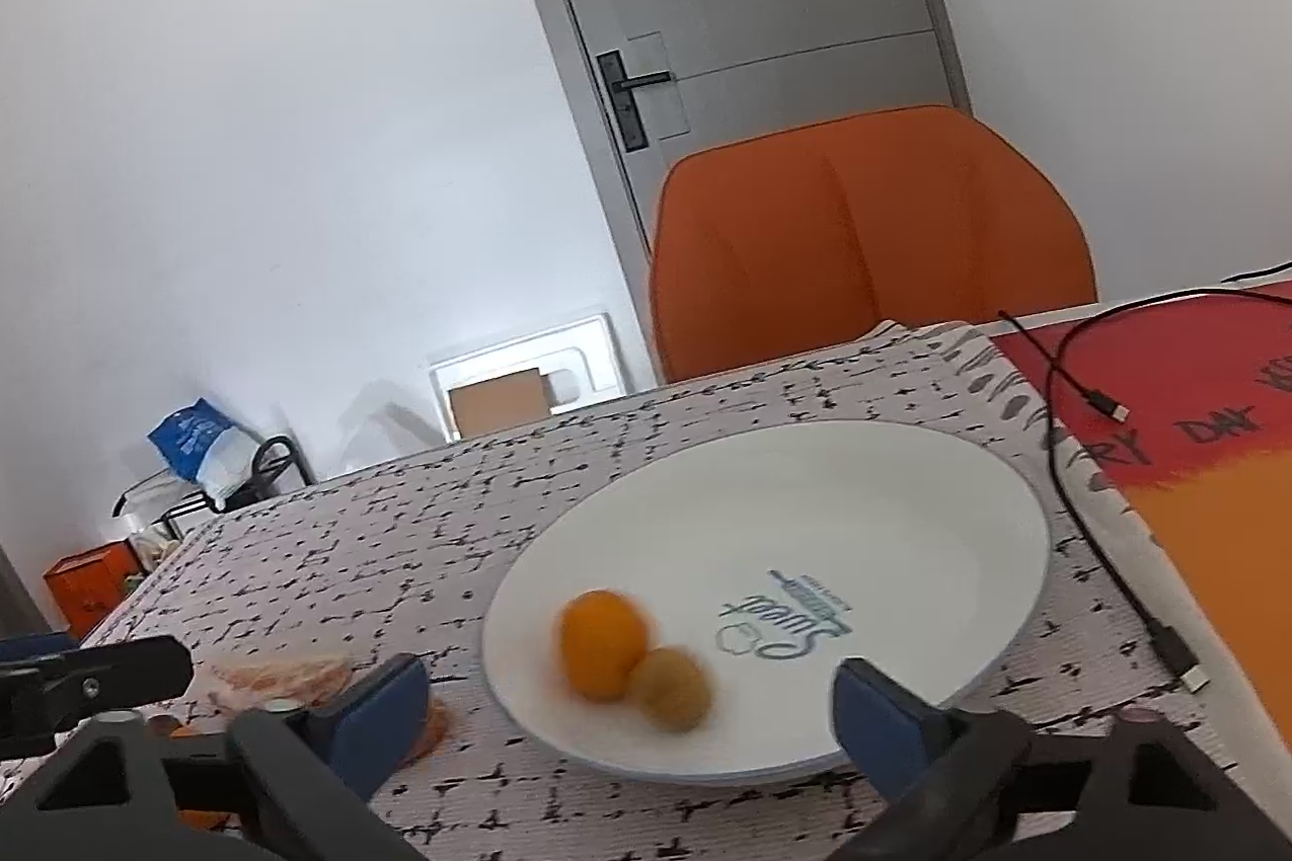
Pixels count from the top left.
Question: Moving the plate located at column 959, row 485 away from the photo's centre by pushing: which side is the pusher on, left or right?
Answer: left

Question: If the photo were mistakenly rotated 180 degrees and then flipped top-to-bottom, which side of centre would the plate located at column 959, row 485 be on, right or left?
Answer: left

